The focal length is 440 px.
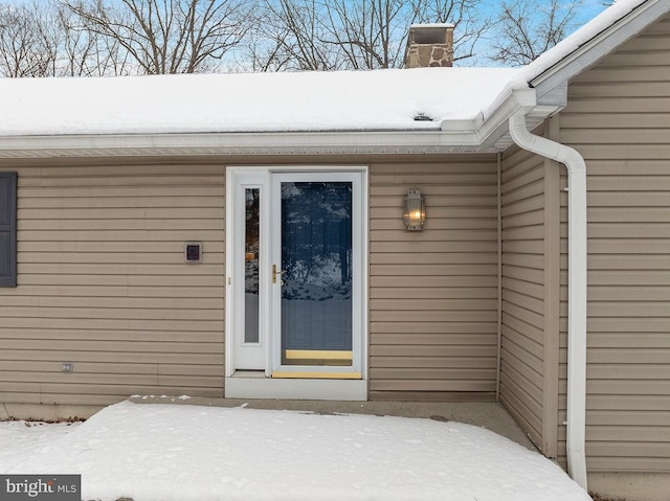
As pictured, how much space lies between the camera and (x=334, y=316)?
399cm

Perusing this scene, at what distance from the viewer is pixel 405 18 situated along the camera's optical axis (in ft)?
34.8

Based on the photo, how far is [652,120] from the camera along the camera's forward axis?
9.01 ft

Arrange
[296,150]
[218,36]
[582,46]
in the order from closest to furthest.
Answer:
[582,46] < [296,150] < [218,36]

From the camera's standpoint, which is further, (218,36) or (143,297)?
(218,36)

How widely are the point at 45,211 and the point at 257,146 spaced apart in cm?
211

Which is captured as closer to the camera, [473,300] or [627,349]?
[627,349]

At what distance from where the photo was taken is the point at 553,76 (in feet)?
8.04

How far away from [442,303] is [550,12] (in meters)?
10.0

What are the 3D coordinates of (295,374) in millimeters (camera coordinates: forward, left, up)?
(3916, 349, -1107)

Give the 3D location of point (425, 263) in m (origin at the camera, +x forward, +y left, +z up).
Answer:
(3.80, -0.78, -0.11)

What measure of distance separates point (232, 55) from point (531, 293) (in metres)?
10.3

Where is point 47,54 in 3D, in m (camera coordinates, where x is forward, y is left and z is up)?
(10.93, 7.13, 4.86)

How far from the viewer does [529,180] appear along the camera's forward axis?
307 centimetres

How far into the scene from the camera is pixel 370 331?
3.83 meters

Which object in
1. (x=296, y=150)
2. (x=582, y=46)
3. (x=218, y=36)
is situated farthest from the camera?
(x=218, y=36)

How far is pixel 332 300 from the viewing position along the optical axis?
4004mm

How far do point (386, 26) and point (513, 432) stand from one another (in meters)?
9.93

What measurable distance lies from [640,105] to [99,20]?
1187 cm

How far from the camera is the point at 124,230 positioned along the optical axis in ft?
12.9

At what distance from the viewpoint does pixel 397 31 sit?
10523 mm

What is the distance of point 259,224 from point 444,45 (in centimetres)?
345

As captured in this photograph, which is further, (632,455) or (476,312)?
(476,312)
